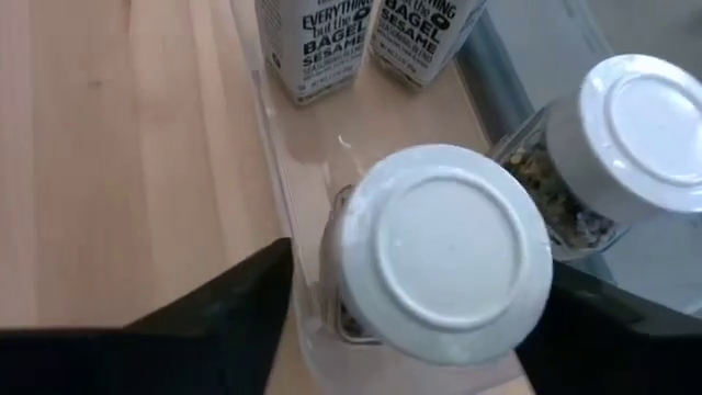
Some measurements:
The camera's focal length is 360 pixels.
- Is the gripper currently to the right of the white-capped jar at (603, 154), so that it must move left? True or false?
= false
